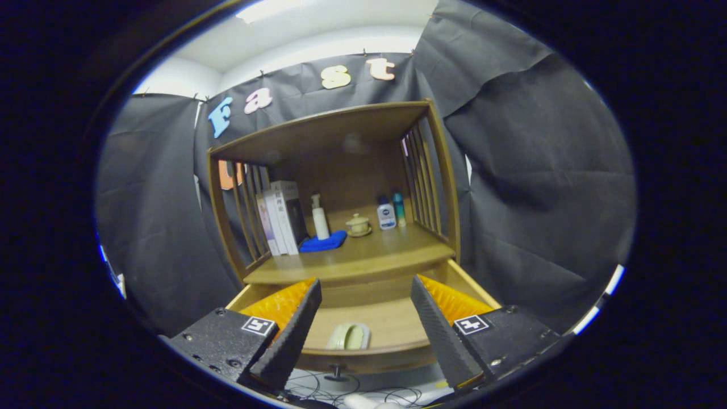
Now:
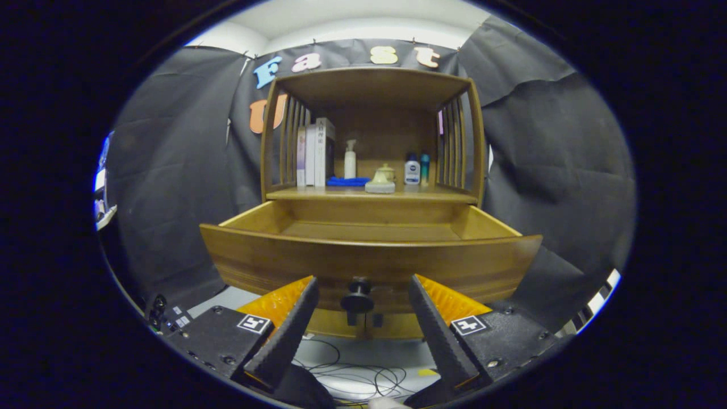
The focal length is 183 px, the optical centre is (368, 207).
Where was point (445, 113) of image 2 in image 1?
[408, 144]
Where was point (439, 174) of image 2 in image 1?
[415, 211]
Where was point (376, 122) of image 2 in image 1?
[336, 167]
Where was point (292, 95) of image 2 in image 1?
[238, 161]
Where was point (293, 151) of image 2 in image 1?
[258, 222]
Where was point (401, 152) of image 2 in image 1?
[371, 195]
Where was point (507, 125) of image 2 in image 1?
[480, 132]
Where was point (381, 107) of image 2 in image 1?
[338, 148]
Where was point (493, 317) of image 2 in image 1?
on the gripper
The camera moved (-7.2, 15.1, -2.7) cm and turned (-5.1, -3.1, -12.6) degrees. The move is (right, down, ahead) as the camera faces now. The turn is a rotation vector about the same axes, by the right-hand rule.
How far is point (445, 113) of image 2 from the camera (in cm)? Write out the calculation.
Same point in image 1: (408, 144)
Lens distortion: too large to triangulate
Depth by eye ≈ 53.7 cm
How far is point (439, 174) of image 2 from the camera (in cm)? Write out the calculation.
Same point in image 1: (415, 211)
Lens distortion: too large to triangulate
Depth by eye ≈ 67.8 cm
